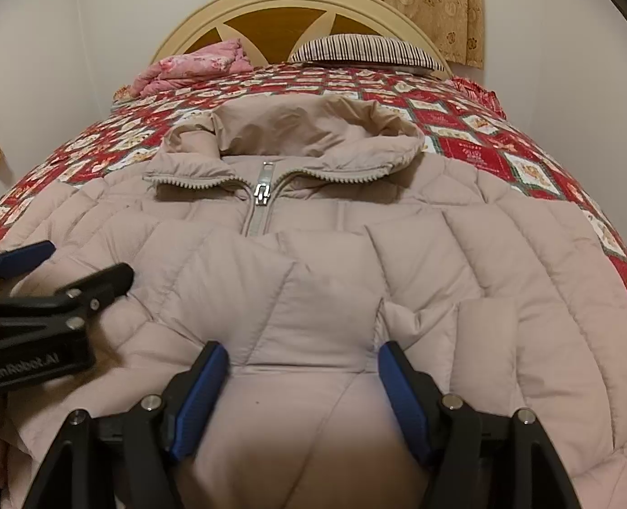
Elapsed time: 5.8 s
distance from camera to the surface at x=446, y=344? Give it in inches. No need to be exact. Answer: 4
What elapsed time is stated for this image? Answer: The stated elapsed time is 5.8 seconds.
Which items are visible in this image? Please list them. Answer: Jacket, bed, patterned bedding, striped pillow, headboard, curtain, gripper fingers, walls
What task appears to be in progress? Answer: Handling or folding a jacket
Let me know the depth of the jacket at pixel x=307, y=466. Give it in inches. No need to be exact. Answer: 3
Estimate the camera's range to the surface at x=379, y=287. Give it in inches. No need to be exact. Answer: 5
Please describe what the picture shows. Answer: A pale, quilted jacket with a partly open front zipper lies on a bed with red patterned bedding, while black and blue gripper fingers touch it.
